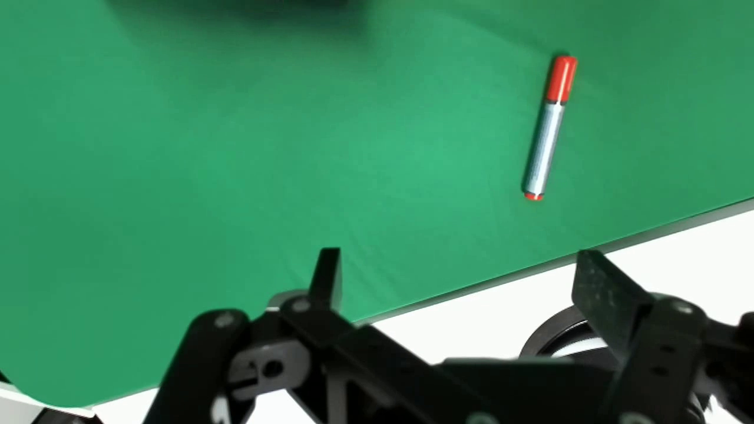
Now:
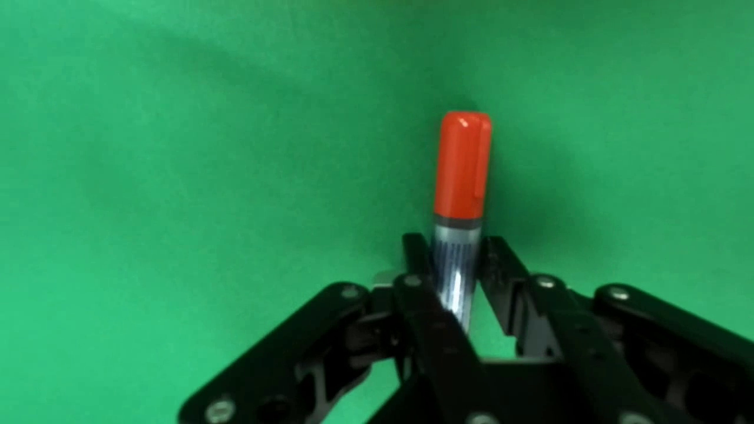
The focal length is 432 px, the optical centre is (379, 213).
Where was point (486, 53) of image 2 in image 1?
[577, 24]
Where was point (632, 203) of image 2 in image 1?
[630, 94]
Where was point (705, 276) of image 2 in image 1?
[659, 131]
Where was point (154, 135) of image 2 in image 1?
[435, 54]
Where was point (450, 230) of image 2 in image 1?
[555, 100]
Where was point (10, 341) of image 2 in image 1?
[351, 147]
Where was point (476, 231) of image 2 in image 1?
[565, 101]
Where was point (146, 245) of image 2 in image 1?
[420, 104]
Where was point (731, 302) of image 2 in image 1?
[669, 144]
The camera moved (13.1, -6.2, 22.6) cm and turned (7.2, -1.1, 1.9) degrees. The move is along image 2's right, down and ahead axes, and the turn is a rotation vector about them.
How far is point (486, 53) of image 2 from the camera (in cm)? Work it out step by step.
Match in image 1: (577, 24)
Lens distortion: small
Without the rotation = (577, 24) rotated by (-7.2, 1.1, -1.9) degrees = (572, 78)
Parallax in x = 572 - 486 = 86 px
Pixels from centre = 572 - 379 = 193 px
Depth = (focal length * move right - pixels from centre * move ahead) / parallax = (432 * 13.1 - 193 * 22.6) / 86 = (5659.2 - 4361.8) / 86 = 1297.4 / 86 = 15.1 cm
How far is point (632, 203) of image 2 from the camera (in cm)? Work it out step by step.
Match in image 1: (630, 94)
Lens distortion: small
Without the rotation = (630, 94) rotated by (-7.2, 1.1, -1.9) degrees = (631, 142)
Parallax in y = 142 - 203 = -61 px
Pixels from centre = 142 - 213 = -71 px
Depth = (focal length * move down - pixels from centre * move ahead) / parallax = (432 * (-6.2) - (-71) * 22.6) / (-61) = (-2678.4 - (-1604.6)) / (-61) = -1073.8 / (-61) = 17.6 cm
